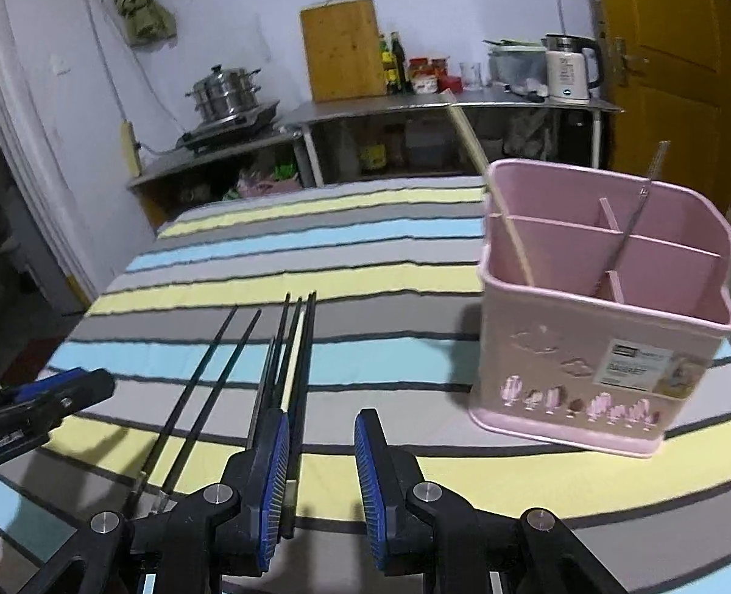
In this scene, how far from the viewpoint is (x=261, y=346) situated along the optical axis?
0.318 meters

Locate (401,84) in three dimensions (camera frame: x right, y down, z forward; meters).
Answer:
(0.168, -0.861, 1.350)

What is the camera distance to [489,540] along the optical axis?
0.065 metres

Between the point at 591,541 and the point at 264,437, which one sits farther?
the point at 591,541

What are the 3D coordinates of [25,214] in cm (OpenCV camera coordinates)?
(-163.5, -45.8, 124.3)

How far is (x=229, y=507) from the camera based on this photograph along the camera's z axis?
0.218 ft

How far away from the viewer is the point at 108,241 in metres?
1.159

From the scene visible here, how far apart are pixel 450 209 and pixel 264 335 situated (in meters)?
0.290

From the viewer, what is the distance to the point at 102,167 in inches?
42.47

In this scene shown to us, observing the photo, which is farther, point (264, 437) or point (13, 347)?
point (13, 347)

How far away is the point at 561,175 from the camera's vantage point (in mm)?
203

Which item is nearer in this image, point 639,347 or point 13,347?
point 639,347

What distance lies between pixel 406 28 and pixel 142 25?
1.128m

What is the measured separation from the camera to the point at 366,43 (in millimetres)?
1249

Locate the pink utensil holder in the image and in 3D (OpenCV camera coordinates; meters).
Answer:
[595, 370], at (0.120, 0.034, 0.165)

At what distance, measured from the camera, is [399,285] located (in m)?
0.354

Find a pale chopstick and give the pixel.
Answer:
(497, 205)

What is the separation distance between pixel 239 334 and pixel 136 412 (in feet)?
0.396

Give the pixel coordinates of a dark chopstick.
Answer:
(638, 211)

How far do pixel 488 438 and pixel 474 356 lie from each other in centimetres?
7.2
